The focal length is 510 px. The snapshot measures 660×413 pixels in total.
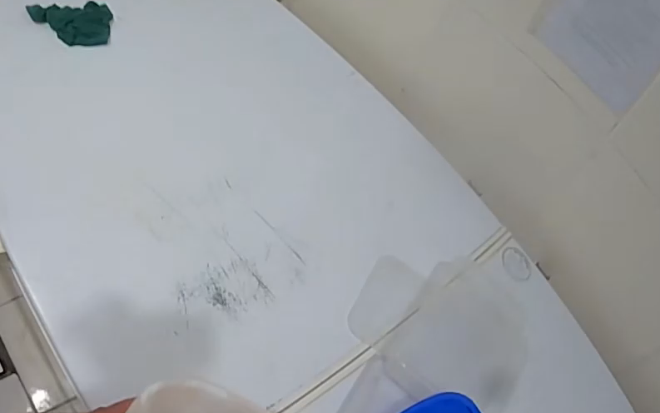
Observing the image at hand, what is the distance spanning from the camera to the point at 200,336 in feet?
2.202

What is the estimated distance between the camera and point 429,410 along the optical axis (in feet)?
2.112

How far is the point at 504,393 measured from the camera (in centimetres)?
78.0

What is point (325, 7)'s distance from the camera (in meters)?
1.224

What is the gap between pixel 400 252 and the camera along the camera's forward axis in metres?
0.869
